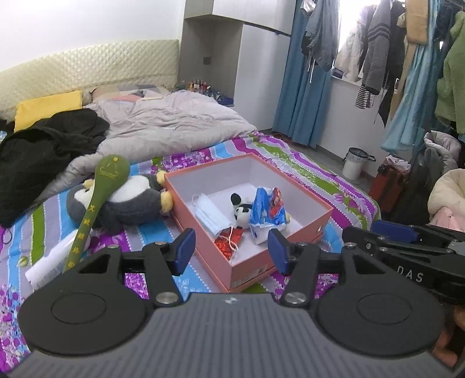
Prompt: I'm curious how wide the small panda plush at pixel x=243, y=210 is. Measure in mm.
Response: I'd say 46 mm.

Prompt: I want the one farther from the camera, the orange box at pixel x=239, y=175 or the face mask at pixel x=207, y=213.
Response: The orange box is deeper.

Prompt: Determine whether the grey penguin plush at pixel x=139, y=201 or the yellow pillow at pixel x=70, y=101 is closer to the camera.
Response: The grey penguin plush, it seems.

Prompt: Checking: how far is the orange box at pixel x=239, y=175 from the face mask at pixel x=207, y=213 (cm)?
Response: Around 21.6 cm.

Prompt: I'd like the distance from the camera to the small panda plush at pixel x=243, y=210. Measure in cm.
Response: About 57.2 cm from the camera.

